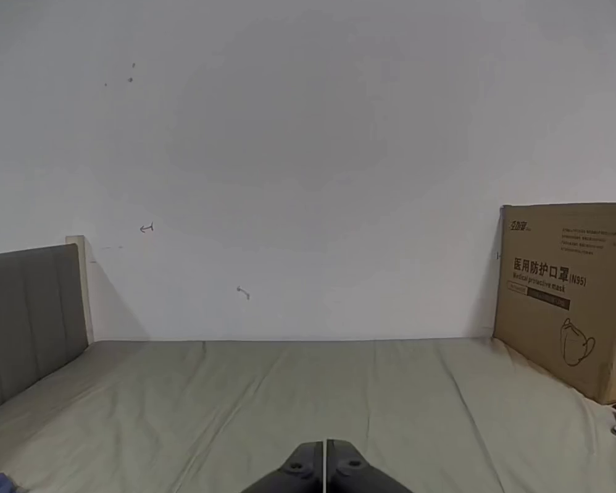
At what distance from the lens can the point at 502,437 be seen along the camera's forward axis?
52.2 centimetres

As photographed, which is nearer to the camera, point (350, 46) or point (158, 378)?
point (158, 378)

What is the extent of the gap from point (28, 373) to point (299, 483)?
40.08 inches

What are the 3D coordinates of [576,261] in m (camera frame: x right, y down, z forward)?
(0.730, 0.014, 0.775)

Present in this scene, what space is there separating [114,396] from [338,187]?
0.894 meters

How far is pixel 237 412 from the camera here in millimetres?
653

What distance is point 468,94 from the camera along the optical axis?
3.760 ft

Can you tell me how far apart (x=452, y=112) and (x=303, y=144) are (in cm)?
54.7

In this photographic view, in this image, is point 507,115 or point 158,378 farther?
point 507,115

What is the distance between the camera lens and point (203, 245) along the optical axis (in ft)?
3.719

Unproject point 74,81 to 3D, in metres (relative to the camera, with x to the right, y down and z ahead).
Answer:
(-0.882, -0.661, 1.073)

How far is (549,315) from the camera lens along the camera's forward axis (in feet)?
2.863

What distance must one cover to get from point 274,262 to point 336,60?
2.389 ft

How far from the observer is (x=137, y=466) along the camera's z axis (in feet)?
1.474

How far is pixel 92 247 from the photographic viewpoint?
1109 millimetres

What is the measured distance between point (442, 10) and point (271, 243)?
1.114m

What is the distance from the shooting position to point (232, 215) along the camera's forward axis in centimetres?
113.4

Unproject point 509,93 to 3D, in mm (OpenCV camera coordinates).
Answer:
(764, -623, 1151)

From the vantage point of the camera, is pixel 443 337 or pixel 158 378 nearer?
pixel 158 378

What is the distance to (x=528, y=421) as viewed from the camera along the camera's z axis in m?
0.567

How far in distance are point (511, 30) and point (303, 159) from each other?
1048 mm
